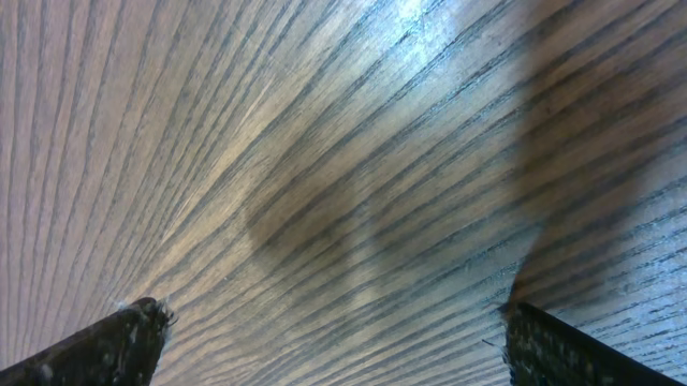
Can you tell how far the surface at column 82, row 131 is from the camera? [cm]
14.2 cm.
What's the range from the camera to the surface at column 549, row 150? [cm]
8.0 cm.
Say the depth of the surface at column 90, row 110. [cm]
13.4 cm.
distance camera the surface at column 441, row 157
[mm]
90 mm.
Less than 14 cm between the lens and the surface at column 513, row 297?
Yes.
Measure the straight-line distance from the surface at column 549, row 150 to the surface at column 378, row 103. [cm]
4.2 cm.
